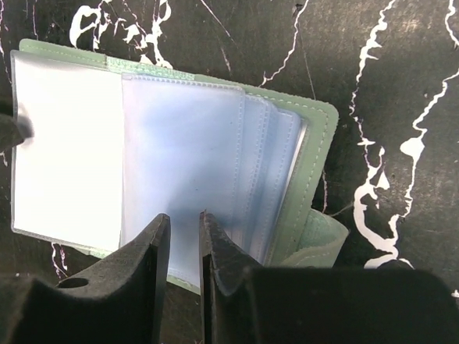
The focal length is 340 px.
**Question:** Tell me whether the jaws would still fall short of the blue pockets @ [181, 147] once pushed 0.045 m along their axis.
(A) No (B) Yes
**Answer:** (A) No

